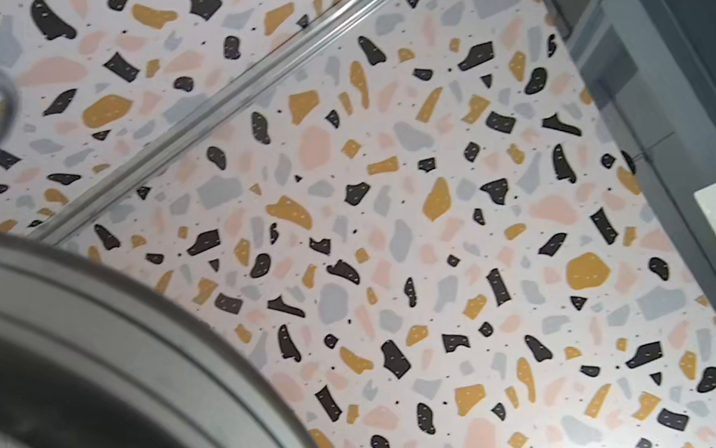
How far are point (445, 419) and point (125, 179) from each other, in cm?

around 61.1 centimetres

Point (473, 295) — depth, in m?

around 0.785 metres

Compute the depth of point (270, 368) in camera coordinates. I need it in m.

around 0.789 metres

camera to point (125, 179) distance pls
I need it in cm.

around 82.2 centimetres

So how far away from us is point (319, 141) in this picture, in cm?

around 82.5 centimetres

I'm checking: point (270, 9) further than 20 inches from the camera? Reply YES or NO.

YES

